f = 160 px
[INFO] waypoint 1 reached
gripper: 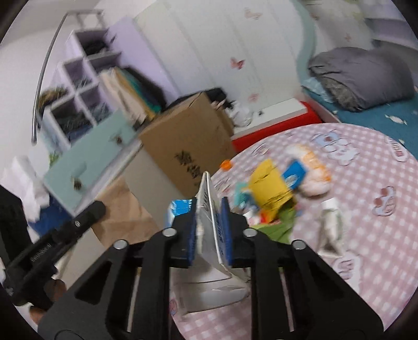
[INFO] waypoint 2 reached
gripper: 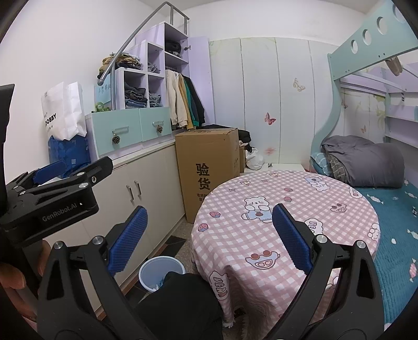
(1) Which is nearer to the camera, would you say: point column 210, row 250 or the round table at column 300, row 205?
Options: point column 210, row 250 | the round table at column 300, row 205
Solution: point column 210, row 250
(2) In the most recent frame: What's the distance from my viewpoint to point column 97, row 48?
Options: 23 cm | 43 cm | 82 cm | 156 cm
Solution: 82 cm
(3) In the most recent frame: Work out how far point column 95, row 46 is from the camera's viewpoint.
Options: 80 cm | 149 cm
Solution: 80 cm
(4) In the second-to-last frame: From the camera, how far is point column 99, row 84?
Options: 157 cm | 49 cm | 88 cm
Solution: 88 cm
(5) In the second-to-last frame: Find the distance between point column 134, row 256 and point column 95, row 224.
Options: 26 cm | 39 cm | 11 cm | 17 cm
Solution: 11 cm
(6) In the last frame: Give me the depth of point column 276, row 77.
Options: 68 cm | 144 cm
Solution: 144 cm
